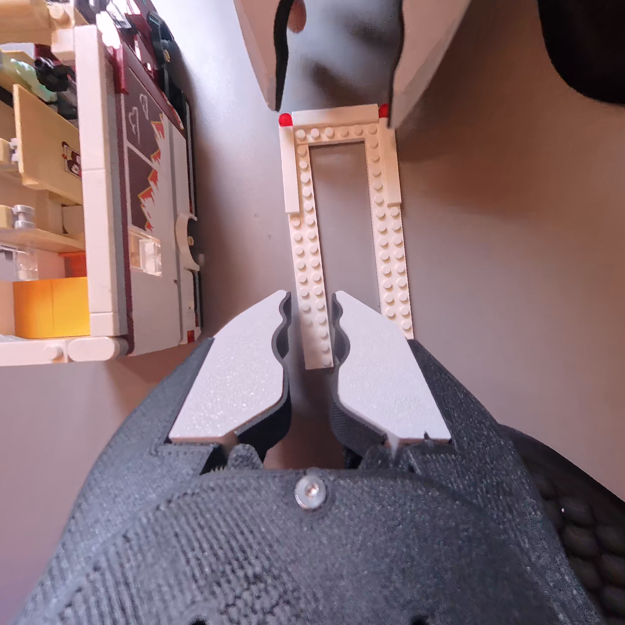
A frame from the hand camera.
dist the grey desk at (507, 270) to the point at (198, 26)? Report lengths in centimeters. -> roughly 23.1cm
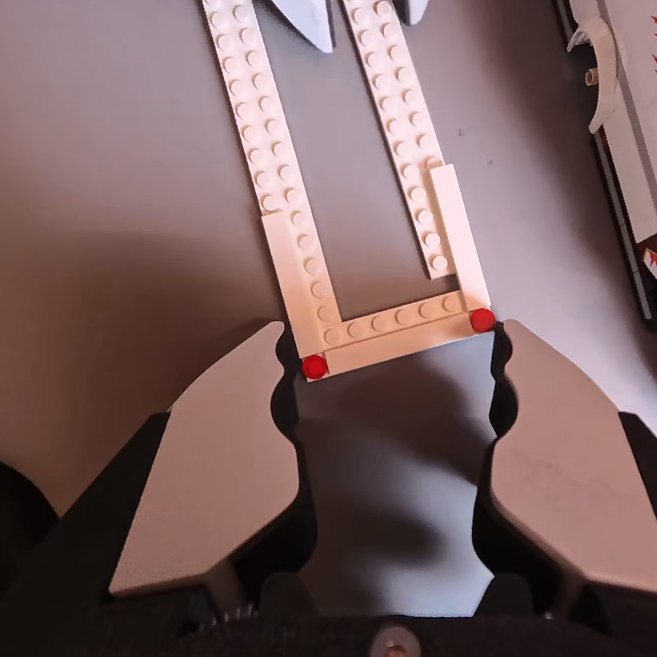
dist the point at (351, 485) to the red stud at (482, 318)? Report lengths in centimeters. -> roughly 7.1cm
